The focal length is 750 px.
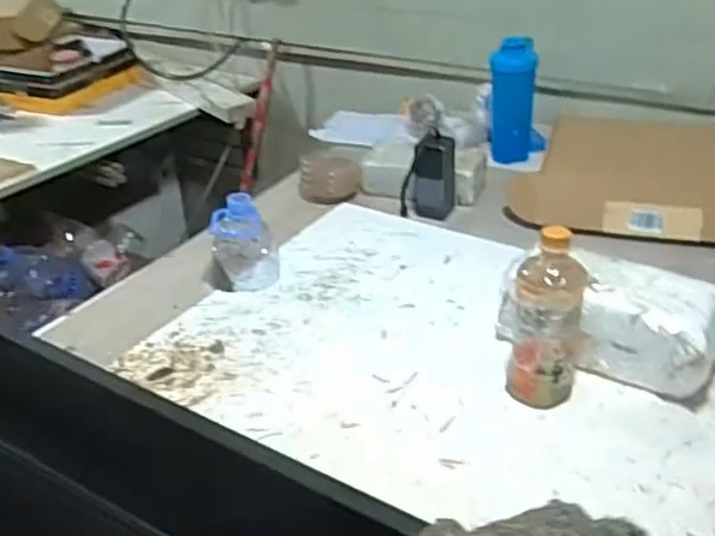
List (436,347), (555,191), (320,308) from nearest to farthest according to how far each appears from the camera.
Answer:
(436,347) → (320,308) → (555,191)

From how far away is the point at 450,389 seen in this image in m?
0.865

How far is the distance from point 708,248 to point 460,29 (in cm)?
78.8

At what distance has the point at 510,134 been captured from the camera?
1.435 meters

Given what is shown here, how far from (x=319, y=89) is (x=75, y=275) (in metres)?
0.787

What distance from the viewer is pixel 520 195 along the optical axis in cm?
123.5

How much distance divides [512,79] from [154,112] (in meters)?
0.911

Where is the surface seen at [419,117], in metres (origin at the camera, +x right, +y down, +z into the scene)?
(0.133, -0.321, 1.585)

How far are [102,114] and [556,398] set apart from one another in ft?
4.981

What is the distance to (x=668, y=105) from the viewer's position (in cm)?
151.0

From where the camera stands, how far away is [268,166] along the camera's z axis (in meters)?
2.156

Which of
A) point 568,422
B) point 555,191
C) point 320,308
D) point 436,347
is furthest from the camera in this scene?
point 555,191

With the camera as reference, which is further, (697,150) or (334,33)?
(334,33)

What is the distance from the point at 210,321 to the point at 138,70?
124.9 centimetres

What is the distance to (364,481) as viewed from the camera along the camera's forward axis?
75.3cm

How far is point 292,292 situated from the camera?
3.506 ft

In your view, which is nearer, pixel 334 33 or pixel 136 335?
pixel 136 335

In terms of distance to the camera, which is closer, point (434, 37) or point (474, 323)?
point (474, 323)

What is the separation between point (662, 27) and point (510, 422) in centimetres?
99.6

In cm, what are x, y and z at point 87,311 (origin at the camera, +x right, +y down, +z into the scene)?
(-36.8, 6.0, 103.5)

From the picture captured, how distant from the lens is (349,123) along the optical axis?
169.2 centimetres

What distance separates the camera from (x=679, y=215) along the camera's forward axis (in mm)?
1142

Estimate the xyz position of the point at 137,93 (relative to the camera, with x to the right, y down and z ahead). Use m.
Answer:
(-0.578, -0.460, 1.994)
